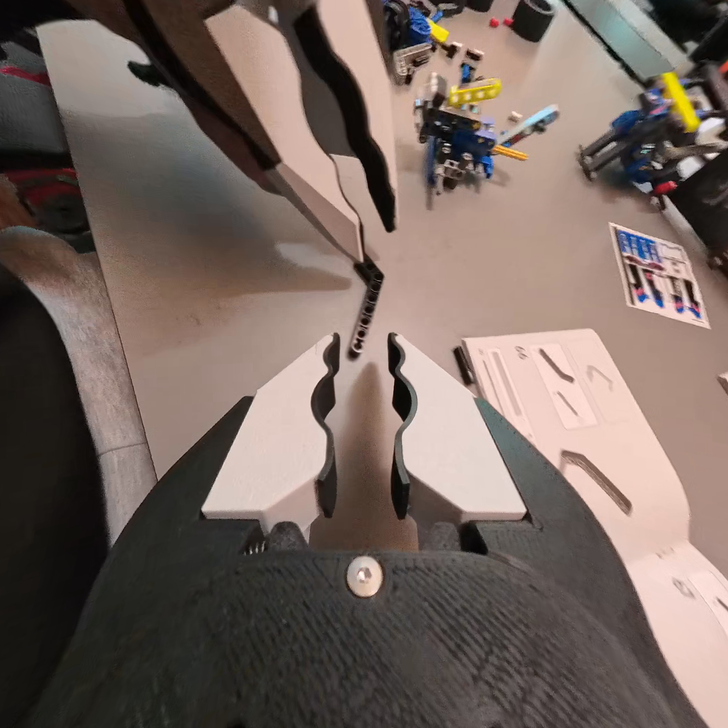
1. Next: the spot at pixel (372, 507) or the spot at pixel (262, 50), which is closer to the camera?
the spot at pixel (262, 50)
2. Between the spot at pixel (372, 507) and the spot at pixel (270, 291), what's the distance?
approx. 12.6 centimeters
3. From this vantage point, how far off is the spot at pixel (705, 190)?
approx. 27.0 centimeters
4. Judging by depth only, is the spot at pixel (122, 12) nearer to the viewer than the spot at pixel (270, 291)? Return a boolean.
true
5. Is the spot at pixel (171, 461) less than 20 centimeters away from where the picture was taken? Return a boolean.
true
6. Let me know the depth of the spot at pixel (453, 244).
approx. 21.6 centimeters
